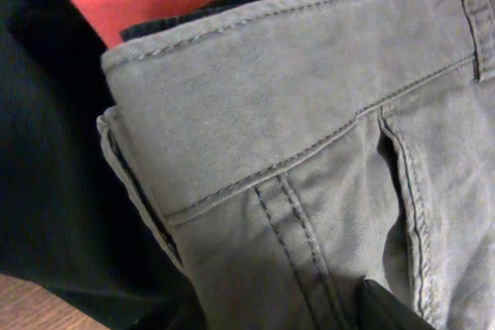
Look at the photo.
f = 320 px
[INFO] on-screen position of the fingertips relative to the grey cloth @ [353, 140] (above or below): below
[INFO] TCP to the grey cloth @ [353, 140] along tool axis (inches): 1
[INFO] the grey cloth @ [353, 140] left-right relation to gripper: right
